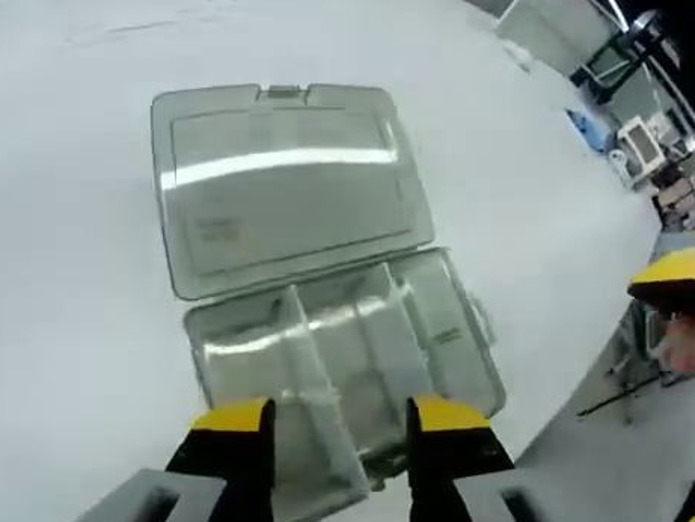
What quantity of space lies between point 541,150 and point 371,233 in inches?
18.19

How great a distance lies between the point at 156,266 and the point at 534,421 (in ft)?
1.11

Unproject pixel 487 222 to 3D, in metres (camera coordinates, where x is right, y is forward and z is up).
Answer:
(0.147, 0.312, 0.040)

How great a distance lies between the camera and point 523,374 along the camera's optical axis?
0.25 meters

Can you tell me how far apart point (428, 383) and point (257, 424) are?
103 mm

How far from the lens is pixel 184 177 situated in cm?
15.0

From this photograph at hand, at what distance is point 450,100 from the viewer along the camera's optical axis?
397mm

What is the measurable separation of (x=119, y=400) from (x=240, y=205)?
13.5 cm

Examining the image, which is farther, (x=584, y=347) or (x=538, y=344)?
(x=584, y=347)

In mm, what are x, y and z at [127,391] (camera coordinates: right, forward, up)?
(-126, 141, -76)

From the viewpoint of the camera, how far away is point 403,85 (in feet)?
1.20

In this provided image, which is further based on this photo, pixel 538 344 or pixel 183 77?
pixel 538 344

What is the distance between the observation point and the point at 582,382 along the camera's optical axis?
292 mm

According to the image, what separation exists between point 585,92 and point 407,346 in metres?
1.86

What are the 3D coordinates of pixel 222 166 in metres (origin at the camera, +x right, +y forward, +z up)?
(-0.069, 0.162, 0.052)

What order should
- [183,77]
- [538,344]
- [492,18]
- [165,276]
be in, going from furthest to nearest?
[492,18] > [538,344] > [183,77] > [165,276]

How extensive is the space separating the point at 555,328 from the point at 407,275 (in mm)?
218

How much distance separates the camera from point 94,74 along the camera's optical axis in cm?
20.8

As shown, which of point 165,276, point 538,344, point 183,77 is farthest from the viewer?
point 538,344

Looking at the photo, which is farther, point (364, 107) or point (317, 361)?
point (364, 107)

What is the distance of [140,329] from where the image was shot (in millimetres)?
159

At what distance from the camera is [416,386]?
0.556 ft

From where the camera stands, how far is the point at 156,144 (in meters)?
0.14
